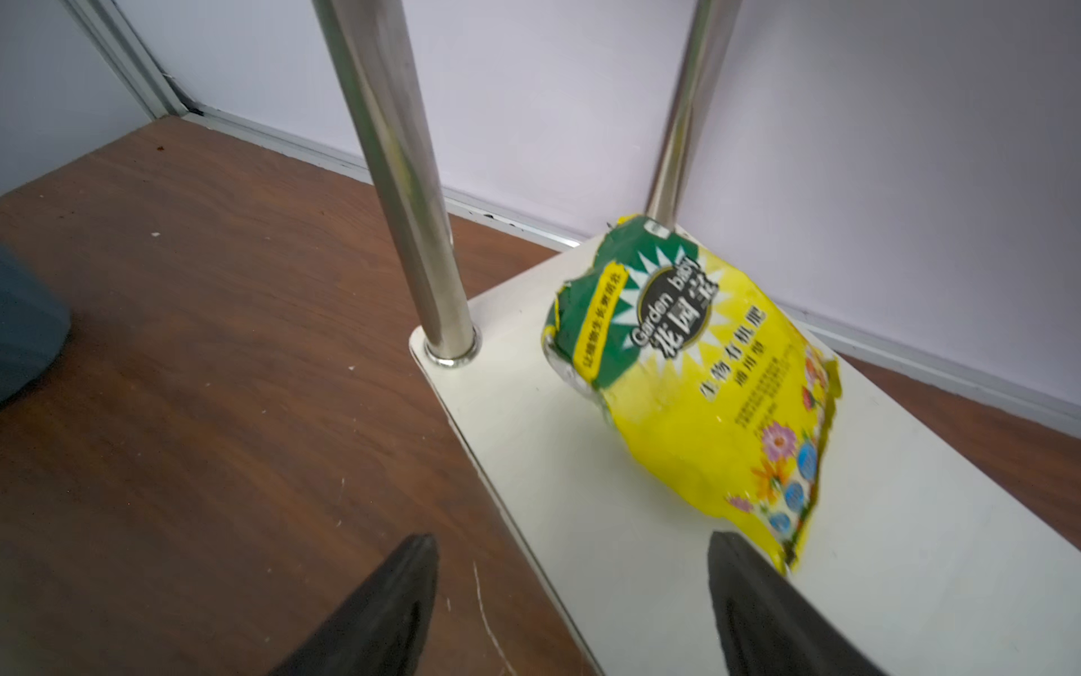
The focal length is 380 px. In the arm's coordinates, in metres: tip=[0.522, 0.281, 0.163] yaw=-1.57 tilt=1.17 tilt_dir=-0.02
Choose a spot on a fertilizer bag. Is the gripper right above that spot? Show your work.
Fertilizer bag: at (702, 381)
Spot straight below the gripper: (536, 622)
Gap right in the picture ≈ 0.065 m
Gap up in the picture ≈ 0.070 m
Picture right, in the arm's axes = (cos(yaw), sin(yaw)) = (cos(-1.57), sin(-1.57)) = (0.001, -1.000)
Picture up, in the arm's axes = (-sin(yaw), cos(yaw)) = (1.000, 0.001)
Move = gap right × picture right + gap up × picture up = 0.065 × (0.001, -1.000) + 0.070 × (1.000, 0.001) = (0.070, -0.065) m
New position = tip + move = (0.522, 0.281) + (0.070, -0.065) = (0.592, 0.216) m
Length of the move = √(0.070² + (-0.065)²) = 0.096 m
Lined up (within 0.02 m)? 0.096 ≥ 0.02, so no
